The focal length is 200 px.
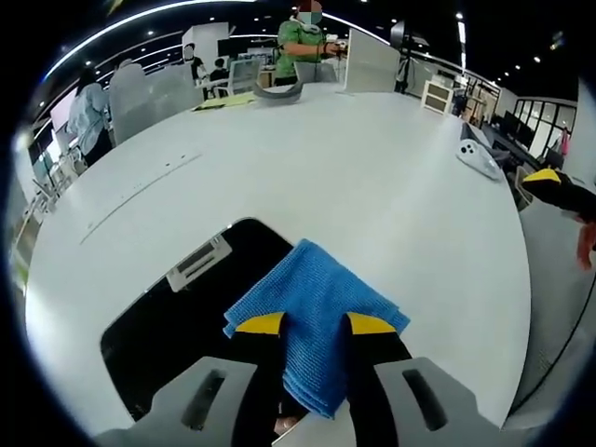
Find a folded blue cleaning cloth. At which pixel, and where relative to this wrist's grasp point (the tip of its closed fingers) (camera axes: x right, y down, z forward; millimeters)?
(312, 321), offset (5, 10, -8)

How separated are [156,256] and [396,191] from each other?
0.985 feet

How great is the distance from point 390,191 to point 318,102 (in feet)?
1.695

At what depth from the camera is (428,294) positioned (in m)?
0.146

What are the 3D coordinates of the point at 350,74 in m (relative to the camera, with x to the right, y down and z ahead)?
(0.202, -0.741, 0.728)

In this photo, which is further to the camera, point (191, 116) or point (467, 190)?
point (191, 116)

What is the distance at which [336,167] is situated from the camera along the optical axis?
27.6 cm

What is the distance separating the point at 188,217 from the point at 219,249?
7.5cm

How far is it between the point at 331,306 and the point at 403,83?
203.2 cm

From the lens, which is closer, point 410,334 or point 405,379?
point 405,379

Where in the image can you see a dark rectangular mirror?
(176, 307)

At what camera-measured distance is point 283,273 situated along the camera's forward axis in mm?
131

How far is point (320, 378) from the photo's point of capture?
9.4cm

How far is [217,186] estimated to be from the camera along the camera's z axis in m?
0.239

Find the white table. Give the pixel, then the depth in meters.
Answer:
(372,185), 0.247 meters

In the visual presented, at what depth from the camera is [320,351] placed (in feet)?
0.344

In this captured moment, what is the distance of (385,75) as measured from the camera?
91.7cm

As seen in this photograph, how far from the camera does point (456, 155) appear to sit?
36.9 centimetres

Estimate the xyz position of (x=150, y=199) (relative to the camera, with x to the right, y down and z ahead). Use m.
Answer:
(-0.238, -0.042, 0.223)

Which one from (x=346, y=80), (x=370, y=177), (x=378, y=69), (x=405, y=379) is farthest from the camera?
(x=378, y=69)
